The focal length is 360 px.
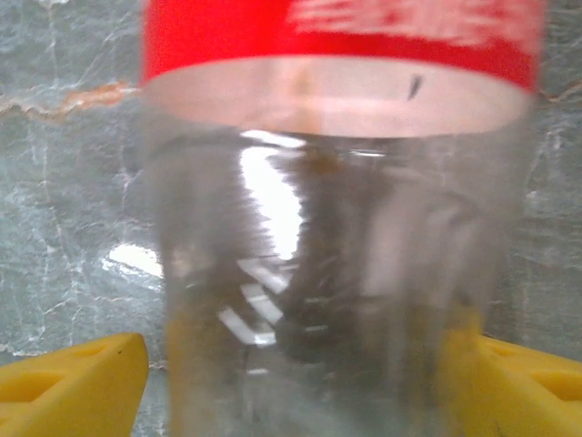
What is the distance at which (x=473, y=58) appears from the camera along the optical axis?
3.17 inches

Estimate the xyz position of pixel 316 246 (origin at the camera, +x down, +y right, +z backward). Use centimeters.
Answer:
(0.7, 0.5, -8.4)

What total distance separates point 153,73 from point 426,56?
0.071m

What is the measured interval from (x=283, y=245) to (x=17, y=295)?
0.093 m

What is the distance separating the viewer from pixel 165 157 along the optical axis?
97 millimetres

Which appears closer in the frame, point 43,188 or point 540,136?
point 540,136

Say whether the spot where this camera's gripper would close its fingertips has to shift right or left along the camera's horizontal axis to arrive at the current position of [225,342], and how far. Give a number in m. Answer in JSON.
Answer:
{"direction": "left", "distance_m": 0.017}

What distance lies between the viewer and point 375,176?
0.083m

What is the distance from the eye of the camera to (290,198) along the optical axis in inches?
3.31

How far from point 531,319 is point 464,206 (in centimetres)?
3.6

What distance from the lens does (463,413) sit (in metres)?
0.086

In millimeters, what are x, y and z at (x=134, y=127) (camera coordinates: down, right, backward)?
(-26, -46, -102)

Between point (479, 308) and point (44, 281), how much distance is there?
0.423 ft

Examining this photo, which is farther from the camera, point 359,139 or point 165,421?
point 165,421

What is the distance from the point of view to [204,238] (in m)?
0.090

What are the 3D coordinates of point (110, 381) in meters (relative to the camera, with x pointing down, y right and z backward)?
(0.036, -0.040, -0.076)

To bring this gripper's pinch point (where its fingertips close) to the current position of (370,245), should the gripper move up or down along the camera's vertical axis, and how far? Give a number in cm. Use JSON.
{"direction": "up", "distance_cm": 2.8}

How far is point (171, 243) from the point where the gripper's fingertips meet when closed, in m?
0.045

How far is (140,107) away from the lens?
101 mm

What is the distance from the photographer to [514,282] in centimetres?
9.1

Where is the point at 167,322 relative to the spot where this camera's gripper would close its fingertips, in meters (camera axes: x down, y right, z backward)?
(-0.003, -0.038, -0.012)

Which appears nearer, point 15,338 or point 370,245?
point 370,245

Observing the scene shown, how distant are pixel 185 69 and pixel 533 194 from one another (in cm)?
9.3

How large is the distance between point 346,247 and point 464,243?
29 mm

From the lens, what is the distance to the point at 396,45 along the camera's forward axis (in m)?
0.080
